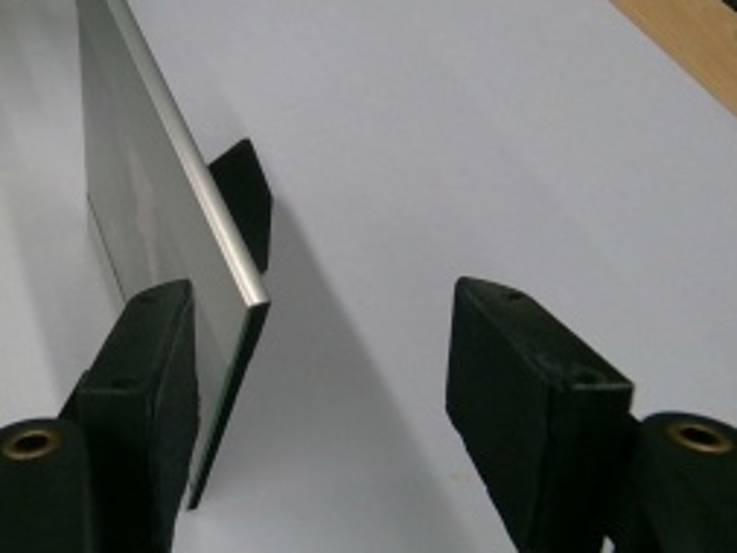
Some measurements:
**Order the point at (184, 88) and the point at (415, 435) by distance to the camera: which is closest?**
The point at (415, 435)

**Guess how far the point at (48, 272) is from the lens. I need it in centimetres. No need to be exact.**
30 centimeters

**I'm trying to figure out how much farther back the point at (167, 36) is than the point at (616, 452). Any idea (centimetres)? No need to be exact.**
32 centimeters

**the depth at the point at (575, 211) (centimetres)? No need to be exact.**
35 centimeters

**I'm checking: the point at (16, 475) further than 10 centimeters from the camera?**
No

